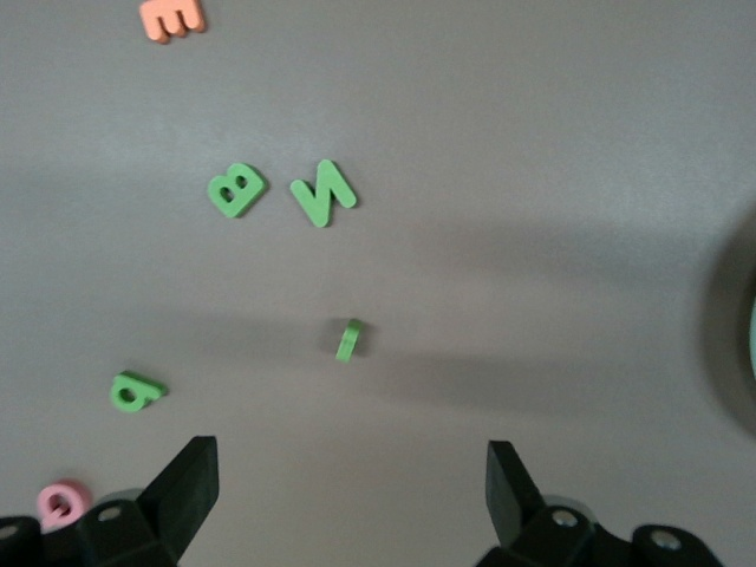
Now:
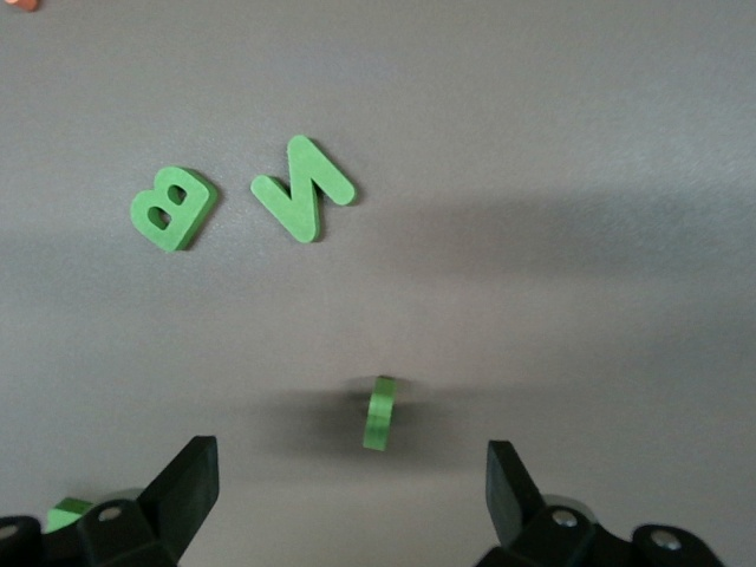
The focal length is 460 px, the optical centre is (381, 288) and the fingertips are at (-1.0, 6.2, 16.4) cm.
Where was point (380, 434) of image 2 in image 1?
[347, 352]
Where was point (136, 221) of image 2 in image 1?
[211, 194]
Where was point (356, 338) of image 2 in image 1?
[341, 292]
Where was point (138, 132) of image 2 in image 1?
[221, 136]
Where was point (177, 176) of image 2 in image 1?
[243, 170]
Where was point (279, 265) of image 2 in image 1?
[299, 237]
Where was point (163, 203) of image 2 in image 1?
[231, 186]
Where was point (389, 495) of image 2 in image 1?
[345, 395]
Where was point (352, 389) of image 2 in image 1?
[333, 324]
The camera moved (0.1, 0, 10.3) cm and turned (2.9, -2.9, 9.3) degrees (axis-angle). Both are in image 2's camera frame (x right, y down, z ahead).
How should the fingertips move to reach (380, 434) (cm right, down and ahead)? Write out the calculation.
Same point in image 1: (347, 352)
Lens distortion: small
Without the rotation = (347, 352) rotated by (-2.9, 2.9, -9.3) degrees = (383, 378)
Parallax in y = 378 - 434 = -56 px
Pixels from centre = 378 - 288 = 90 px
Depth = (focal length * move down - pixels from centre * move ahead) / parallax = (460 * 0 - 90 * 10.3) / (-56) = (0 - 927) / (-56) = -927 / (-56) = 16.6 cm
Right of the camera = (x - centre x) * depth / focal length = (380 - 381) * 16.6 / 460 = 0.0 cm
Down from the camera = (y - centre y) * depth / focal length = (434 - 288) * 16.6 / 460 = 5.3 cm
From the fingertips = (right, down, depth) - fingertips = (0.0, 5.3, 16.6) - (-1.0, 6.2, 16.4) = (1.0, -0.9, 0.2) cm
Would closing now pinch that exact spot? yes
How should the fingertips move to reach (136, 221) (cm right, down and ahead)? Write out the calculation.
Same point in image 1: (211, 194)
Lens distortion: small
Without the rotation = (211, 194) rotated by (-2.9, 2.9, -9.3) degrees = (227, 245)
Parallax in x = 227 - 136 = 91 px
Pixels from centre = 227 - 381 = -154 px
Depth = (focal length * move right - pixels from centre * move ahead) / parallax = (460 * 0.1 - (-154) * 10.3) / 91 = (46 - (-1586.2)) / 91 = 1632.2 / 91 = 17.9 cm
Right of the camera = (x - centre x) * depth / focal length = (136 - 381) * 17.9 / 460 = -9.5 cm
Down from the camera = (y - centre y) * depth / focal length = (221 - 288) * 17.9 / 460 = -2.6 cm
From the fingertips = (right, down, depth) - fingertips = (-9.5, -2.6, 17.9) - (-1.0, 6.2, 16.4) = (-8.5, -8.8, 1.5) cm
Would closing now pinch that exact spot? no
